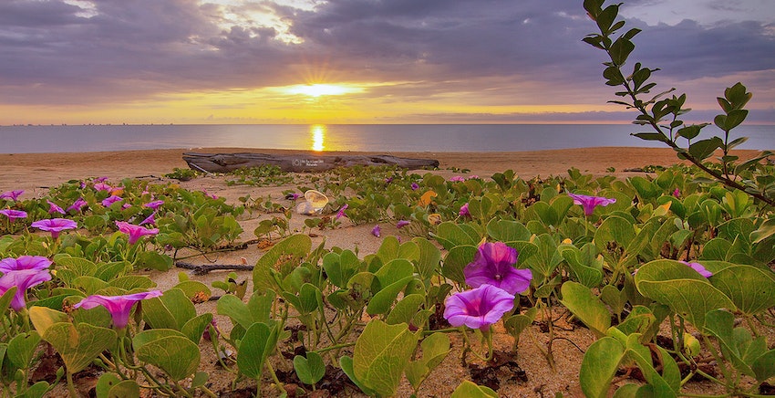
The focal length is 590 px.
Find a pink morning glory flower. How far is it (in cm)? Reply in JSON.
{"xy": [117, 305], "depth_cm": 42.5}
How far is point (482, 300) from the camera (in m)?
0.441
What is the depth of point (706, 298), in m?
0.377
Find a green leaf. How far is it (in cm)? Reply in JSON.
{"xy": [680, 290], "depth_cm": 37.9}
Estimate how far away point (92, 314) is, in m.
0.432
